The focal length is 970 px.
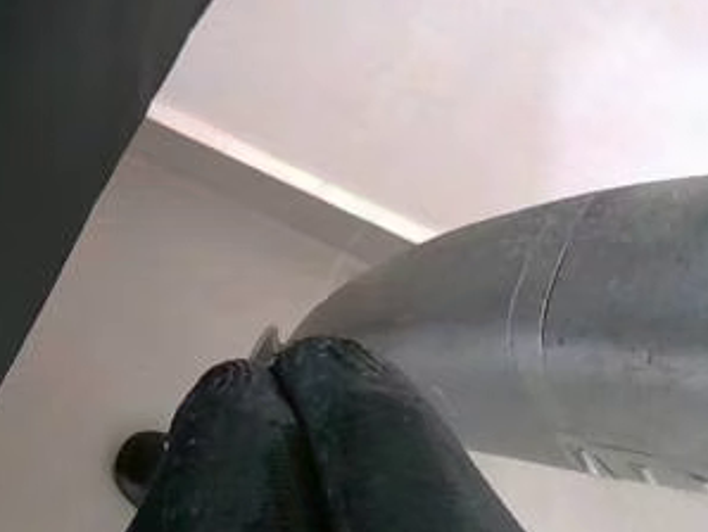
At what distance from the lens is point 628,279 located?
298 mm

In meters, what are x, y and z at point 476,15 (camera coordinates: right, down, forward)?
(0.079, -0.165, 0.663)

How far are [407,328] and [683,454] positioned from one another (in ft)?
0.368

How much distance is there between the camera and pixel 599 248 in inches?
12.26

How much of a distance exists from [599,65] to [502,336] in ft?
1.311

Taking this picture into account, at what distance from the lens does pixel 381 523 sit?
67 mm

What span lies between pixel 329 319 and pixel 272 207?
1.771ft

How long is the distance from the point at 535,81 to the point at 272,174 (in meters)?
0.286

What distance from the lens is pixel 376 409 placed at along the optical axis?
0.079 m

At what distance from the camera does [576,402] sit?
322 mm

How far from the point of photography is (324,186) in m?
0.923

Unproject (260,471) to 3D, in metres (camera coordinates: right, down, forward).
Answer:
(-0.007, 0.016, 0.074)

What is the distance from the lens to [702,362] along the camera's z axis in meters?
0.277

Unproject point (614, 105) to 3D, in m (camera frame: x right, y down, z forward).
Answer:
(0.179, -0.112, 0.715)

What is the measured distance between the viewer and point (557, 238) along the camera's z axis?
32.7 cm

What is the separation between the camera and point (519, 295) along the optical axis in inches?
12.89
